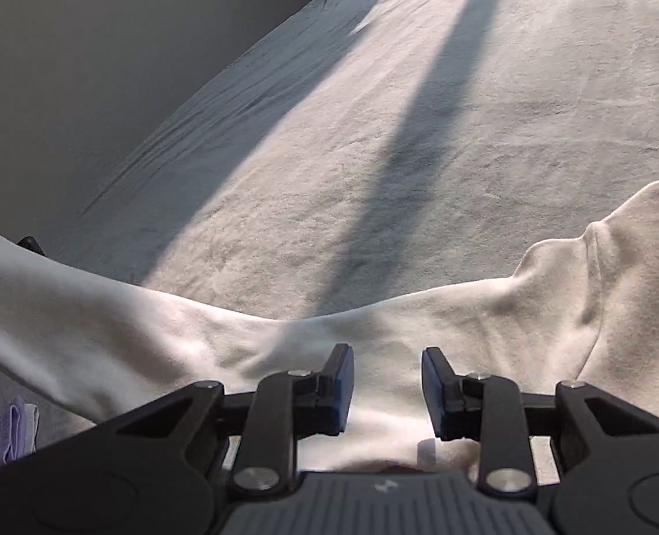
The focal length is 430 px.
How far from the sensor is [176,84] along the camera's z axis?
1.491 meters

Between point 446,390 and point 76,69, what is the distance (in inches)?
64.37

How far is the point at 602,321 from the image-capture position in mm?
150

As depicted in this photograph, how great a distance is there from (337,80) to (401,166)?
0.806 ft

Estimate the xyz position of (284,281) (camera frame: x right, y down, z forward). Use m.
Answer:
(-0.030, 0.009, 0.286)

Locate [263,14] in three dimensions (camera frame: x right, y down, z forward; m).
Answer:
(-0.324, -1.113, 1.662)

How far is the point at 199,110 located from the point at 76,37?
93.0 centimetres

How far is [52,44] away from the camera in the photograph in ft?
3.708

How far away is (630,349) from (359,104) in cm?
34.2

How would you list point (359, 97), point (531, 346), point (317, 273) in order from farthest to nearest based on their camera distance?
point (359, 97)
point (317, 273)
point (531, 346)

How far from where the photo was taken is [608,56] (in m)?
0.252

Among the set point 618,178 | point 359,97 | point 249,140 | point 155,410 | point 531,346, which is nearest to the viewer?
point 155,410

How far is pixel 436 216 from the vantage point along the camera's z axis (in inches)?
9.72

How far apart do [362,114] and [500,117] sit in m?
0.146

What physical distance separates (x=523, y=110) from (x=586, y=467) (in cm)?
27.4

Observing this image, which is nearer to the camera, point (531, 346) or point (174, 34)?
point (531, 346)

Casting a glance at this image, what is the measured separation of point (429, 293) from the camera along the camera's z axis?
0.197 m

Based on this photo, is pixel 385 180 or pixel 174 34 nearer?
pixel 385 180

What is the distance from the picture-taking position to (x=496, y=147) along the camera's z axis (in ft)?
0.841

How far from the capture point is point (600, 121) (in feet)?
0.718

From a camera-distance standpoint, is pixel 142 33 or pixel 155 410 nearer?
pixel 155 410

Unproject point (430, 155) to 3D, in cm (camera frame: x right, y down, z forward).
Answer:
(7.0, -7.9, 29.0)

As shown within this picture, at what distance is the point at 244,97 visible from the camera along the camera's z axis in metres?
0.657
